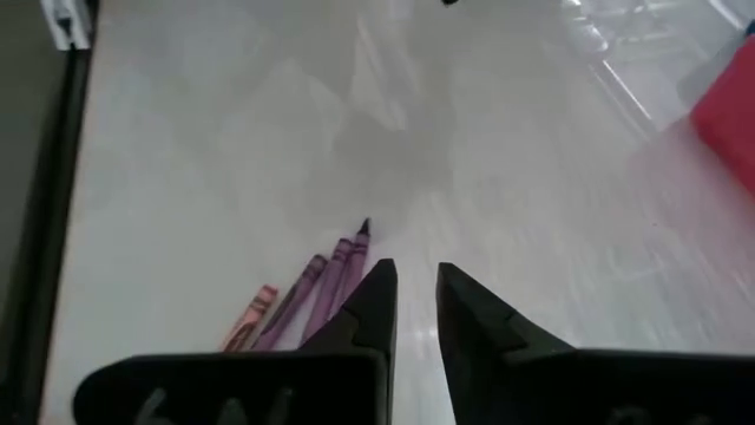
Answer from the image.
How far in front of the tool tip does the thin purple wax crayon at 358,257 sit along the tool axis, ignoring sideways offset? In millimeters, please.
106mm

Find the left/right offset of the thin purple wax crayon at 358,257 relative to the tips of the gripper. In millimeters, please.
Left: 23mm

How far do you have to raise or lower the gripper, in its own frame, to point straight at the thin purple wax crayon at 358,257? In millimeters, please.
Down: 47mm

